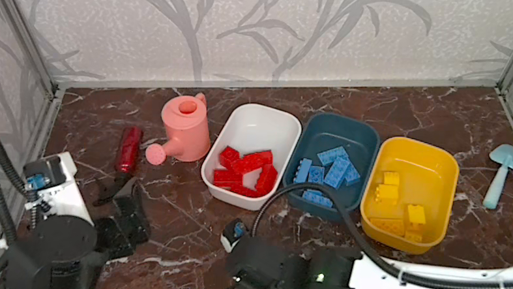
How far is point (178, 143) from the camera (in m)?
1.020
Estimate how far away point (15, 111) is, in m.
1.130
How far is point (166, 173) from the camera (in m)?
1.060
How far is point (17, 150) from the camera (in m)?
1.130
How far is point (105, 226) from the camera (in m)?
0.535
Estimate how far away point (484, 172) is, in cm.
106.3
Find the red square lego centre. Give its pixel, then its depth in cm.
(229, 157), 104.0 cm
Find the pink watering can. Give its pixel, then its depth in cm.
(185, 117), 101.2 cm
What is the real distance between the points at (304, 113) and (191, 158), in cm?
29.6
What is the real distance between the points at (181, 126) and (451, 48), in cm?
70.3
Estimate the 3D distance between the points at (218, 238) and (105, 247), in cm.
41.7
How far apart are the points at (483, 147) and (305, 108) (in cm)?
42.1
